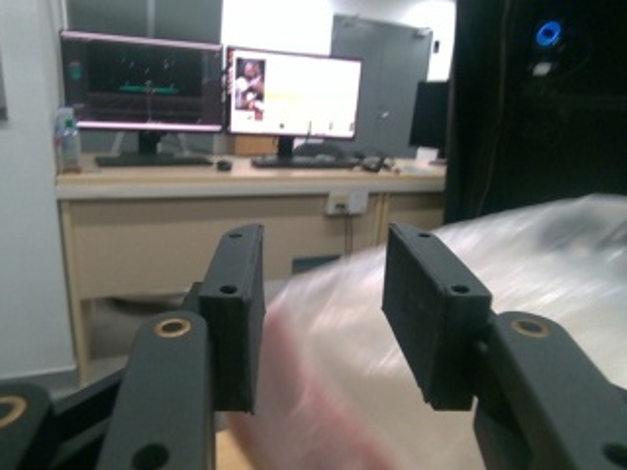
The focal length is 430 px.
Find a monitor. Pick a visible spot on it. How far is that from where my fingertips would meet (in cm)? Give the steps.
Where the fingertips would meet: at (319, 263), depth ≈ 11.4 cm
Monitor: at (292, 91), depth ≈ 181.8 cm
Ahead = object depth - fingertip depth = 181.8 - 11.4 = 170.4 cm
Right of the fingertips ≈ 3.0 cm
Down from the fingertips ≈ -62.3 cm
Straight-line distance = √(ahead² + right² + down²) = √(170.4² + 3.0² + (-62.3)²) = 181.5 cm
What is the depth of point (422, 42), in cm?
494.3
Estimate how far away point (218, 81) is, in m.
1.73
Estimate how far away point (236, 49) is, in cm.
170.3
